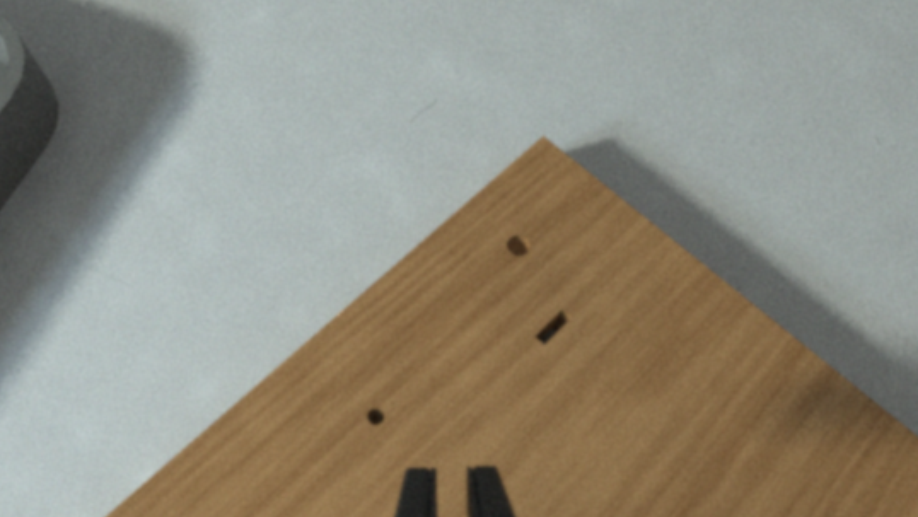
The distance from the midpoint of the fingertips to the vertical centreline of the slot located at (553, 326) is 0.072 m.
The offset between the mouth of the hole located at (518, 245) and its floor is 0.004 m.
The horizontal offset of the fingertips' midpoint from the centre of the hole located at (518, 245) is 0.095 m.
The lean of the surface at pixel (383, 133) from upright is 90 deg.
